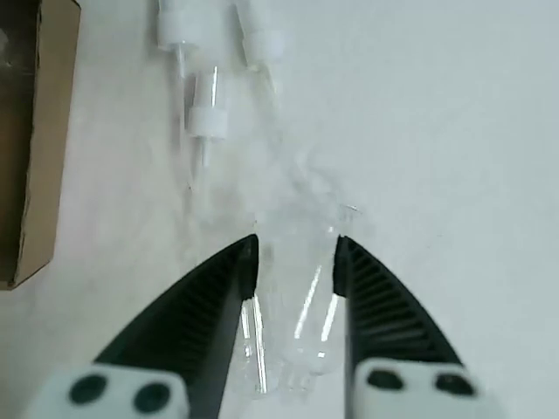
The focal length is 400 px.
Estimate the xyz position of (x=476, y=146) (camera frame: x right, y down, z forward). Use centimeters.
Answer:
(14.2, -4.1, 27.8)

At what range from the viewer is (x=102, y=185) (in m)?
0.241

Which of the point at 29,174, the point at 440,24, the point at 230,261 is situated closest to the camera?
the point at 230,261

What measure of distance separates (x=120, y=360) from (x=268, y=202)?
18.1 centimetres

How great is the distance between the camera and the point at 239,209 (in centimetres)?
25.6

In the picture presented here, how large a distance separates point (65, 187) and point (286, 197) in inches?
5.30

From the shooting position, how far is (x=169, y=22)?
0.225m

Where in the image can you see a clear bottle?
(301, 296)

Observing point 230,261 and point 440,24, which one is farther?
point 440,24

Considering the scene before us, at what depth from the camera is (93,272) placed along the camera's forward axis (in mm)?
246

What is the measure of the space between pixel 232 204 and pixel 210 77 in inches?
3.11

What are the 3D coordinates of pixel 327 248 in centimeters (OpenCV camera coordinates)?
(3.7, 2.9, 27.0)

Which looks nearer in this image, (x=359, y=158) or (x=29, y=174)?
(x=29, y=174)

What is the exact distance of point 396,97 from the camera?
264mm

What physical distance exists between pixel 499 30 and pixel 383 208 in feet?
0.472

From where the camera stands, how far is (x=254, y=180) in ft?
0.839

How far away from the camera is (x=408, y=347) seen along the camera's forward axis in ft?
0.286

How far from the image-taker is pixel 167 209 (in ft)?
0.816
